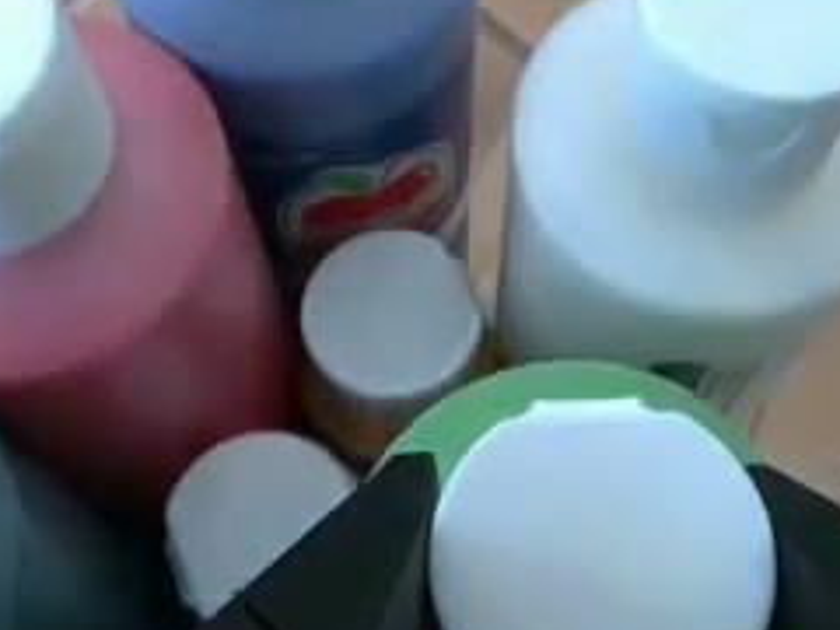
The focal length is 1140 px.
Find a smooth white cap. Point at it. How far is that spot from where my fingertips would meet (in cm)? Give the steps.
Where the fingertips would meet: pixel (584, 510), depth ~ 11.0 cm
Smooth white cap: pixel (603, 565), depth ~ 8.7 cm
Ahead = object depth - fingertip depth = 8.7 - 11.0 = -2.3 cm
Right of the fingertips ~ -0.1 cm
Down from the fingertips ~ 0.0 cm
Distance = sqrt(ahead**2 + right**2 + down**2) = sqrt((-2.3)**2 + (-0.1)**2 + 0.0**2) = 2.3 cm
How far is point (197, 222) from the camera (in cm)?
13.3
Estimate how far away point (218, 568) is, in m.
0.152
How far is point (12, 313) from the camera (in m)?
0.123
